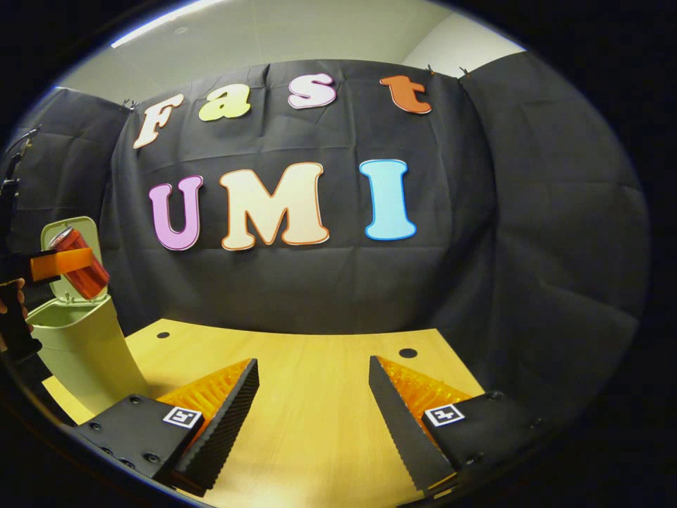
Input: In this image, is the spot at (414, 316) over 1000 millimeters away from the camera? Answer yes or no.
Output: No.
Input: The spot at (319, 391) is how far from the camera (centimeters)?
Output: Roughly 46.5 centimeters.
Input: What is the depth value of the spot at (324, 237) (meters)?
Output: Roughly 0.774 meters.
